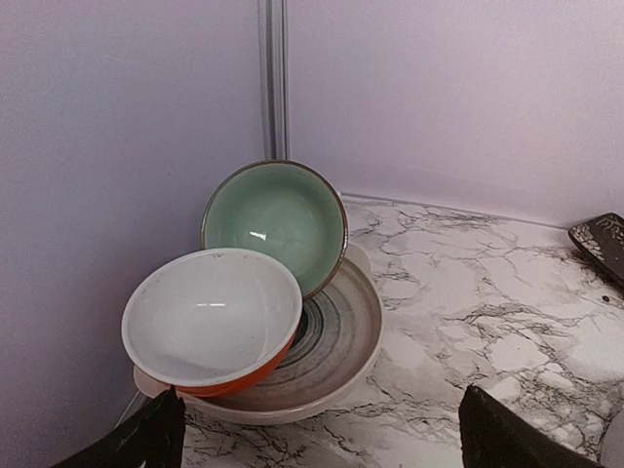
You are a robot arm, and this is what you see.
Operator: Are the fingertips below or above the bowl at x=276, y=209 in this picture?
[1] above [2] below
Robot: [2] below
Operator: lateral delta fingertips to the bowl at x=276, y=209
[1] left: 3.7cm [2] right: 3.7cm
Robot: [1] left: 3.7cm
